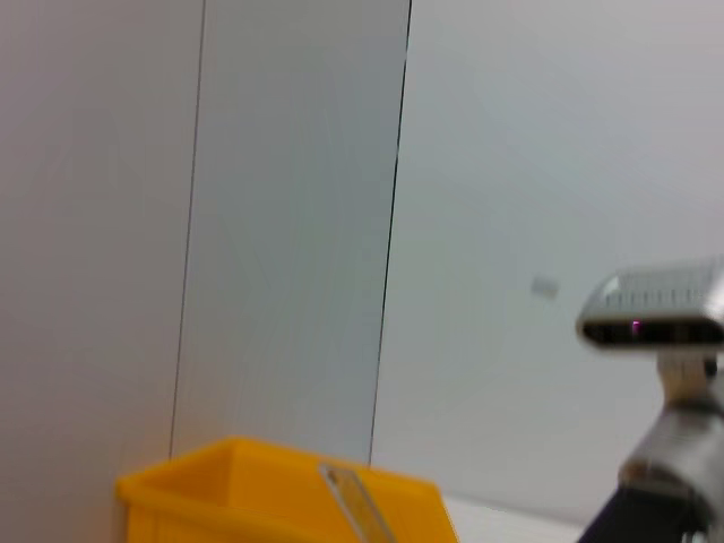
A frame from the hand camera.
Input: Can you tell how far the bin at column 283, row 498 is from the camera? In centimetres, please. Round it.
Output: 56 centimetres
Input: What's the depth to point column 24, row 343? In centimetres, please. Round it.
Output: 39 centimetres
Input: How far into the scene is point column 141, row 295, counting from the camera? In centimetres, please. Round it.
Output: 47 centimetres
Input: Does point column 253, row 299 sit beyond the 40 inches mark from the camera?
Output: no
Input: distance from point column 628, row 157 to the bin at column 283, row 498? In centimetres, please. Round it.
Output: 52 centimetres
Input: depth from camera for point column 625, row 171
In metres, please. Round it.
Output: 0.78 metres
